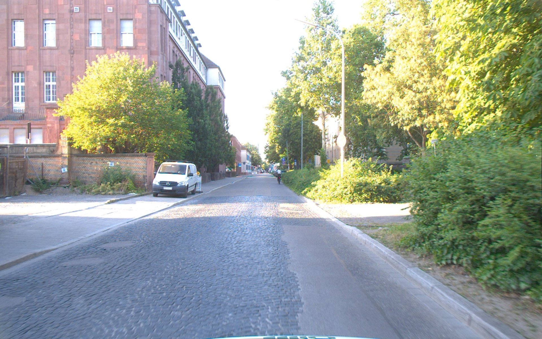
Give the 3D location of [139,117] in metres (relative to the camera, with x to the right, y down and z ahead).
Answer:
(-8.09, -2.82, 27.13)

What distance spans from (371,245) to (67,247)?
19.9 feet

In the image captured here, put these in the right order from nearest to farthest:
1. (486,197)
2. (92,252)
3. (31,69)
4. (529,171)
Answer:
1. (529,171)
2. (486,197)
3. (92,252)
4. (31,69)

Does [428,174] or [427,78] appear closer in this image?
[428,174]

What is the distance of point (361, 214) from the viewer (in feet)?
48.6

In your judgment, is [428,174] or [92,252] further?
[92,252]

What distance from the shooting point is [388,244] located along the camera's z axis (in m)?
8.30

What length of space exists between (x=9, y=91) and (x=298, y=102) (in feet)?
81.4

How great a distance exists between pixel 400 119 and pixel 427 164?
22.3m

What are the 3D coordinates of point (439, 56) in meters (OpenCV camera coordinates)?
(4.31, -2.77, 12.00)

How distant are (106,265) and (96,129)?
858 inches

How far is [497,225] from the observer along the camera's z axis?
5686 millimetres

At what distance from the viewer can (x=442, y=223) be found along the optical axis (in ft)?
25.1

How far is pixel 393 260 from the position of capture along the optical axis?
7.56 metres

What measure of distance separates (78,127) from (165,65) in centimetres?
1522

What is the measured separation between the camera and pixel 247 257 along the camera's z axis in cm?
766

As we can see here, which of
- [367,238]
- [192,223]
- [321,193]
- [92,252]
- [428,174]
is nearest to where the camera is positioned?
[428,174]

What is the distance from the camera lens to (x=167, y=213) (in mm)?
16247

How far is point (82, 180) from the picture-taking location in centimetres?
2746

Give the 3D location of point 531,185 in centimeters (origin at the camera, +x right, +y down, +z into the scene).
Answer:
(306, 21, 543)

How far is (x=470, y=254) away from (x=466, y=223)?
44 cm

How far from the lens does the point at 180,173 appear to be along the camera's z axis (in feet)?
82.9

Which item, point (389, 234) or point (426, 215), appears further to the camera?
point (389, 234)
